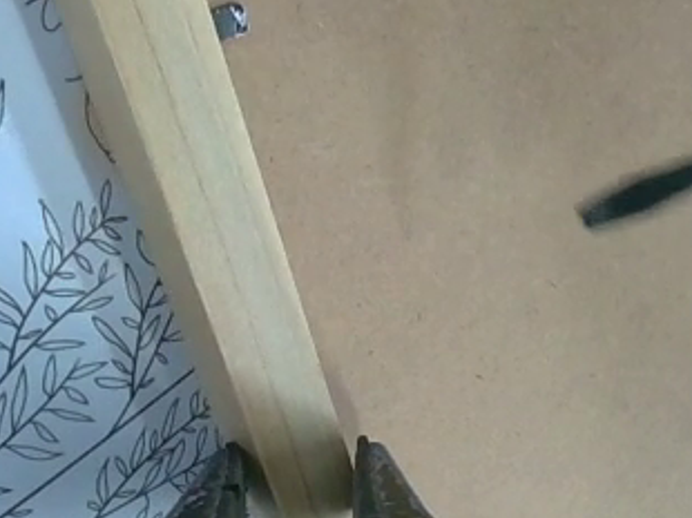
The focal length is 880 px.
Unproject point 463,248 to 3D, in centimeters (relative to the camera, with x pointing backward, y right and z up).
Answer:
(-16.0, 2.1, 0.1)

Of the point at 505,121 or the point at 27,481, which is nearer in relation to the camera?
the point at 27,481

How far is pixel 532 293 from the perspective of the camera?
0.17m

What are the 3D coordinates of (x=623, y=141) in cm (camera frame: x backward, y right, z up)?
(-17.9, 5.5, 2.3)

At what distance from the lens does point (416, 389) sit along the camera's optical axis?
0.16 metres

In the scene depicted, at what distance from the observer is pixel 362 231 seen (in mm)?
147

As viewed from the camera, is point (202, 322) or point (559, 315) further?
point (559, 315)

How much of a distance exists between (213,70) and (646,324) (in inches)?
4.62

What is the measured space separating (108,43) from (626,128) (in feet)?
0.35

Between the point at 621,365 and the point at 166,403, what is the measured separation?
10.2 centimetres

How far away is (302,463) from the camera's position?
14.2cm

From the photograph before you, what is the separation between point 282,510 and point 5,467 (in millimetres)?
45

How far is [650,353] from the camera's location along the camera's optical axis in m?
0.20

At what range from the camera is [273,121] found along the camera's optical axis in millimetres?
135

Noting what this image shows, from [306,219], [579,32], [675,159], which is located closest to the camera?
[306,219]

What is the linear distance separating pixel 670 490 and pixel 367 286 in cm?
10.9

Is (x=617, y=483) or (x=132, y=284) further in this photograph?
(x=617, y=483)

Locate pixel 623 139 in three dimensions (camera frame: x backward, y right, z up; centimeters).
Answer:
(-17.9, 5.5, 2.3)

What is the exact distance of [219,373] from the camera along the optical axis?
13.5cm

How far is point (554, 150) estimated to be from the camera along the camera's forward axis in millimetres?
168

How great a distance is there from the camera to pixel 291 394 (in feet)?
0.46

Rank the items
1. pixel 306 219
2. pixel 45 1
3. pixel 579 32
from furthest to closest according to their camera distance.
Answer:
pixel 579 32 → pixel 306 219 → pixel 45 1

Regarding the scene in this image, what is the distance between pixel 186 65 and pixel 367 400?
0.07 metres
